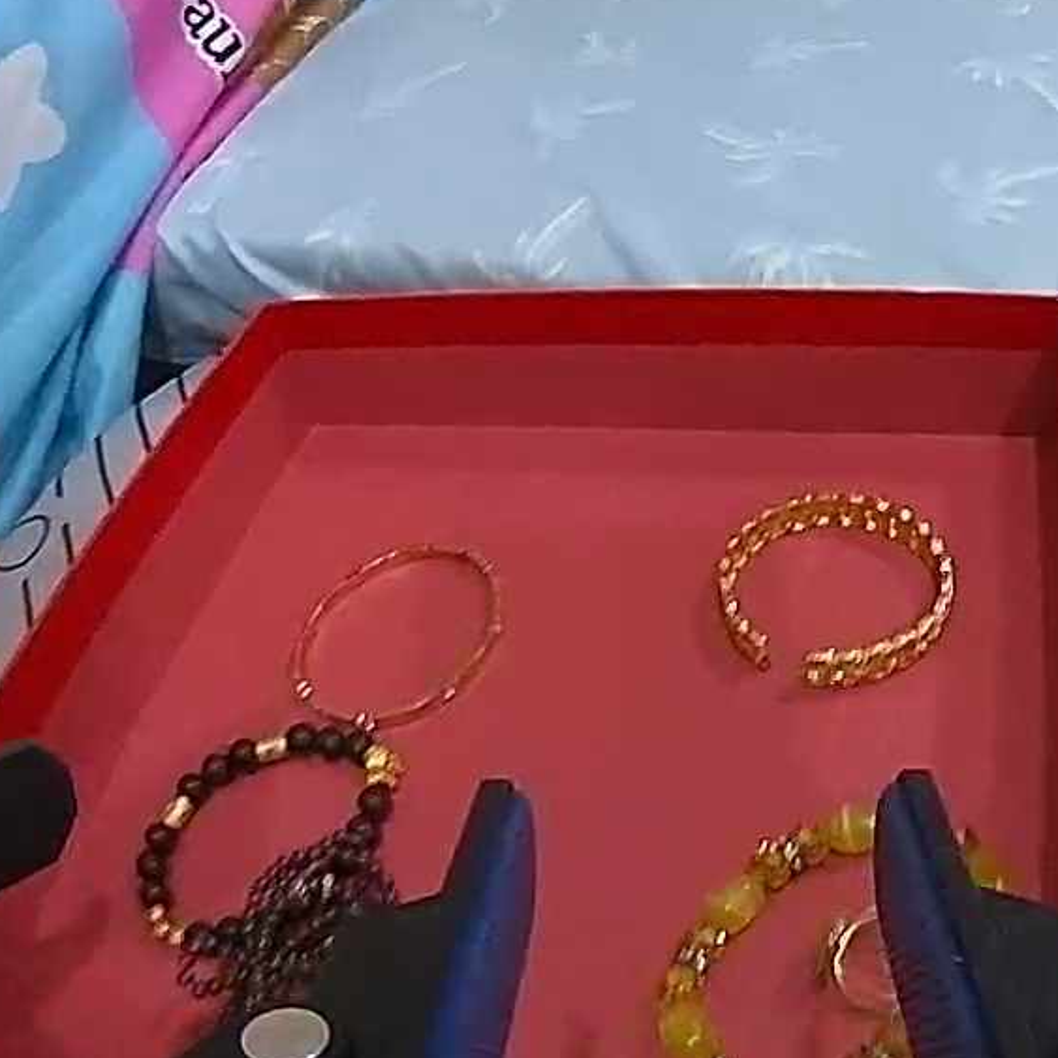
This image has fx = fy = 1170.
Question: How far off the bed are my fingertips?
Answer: 10.0 cm

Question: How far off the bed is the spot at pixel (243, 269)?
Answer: 2.5 cm

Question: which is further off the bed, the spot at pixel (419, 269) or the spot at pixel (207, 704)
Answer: the spot at pixel (419, 269)

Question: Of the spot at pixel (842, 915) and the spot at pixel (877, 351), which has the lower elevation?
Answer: the spot at pixel (842, 915)

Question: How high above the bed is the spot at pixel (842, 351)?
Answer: 2.8 cm

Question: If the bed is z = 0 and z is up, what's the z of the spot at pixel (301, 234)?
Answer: 3.4 cm

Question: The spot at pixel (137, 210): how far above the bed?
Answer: 4.6 cm

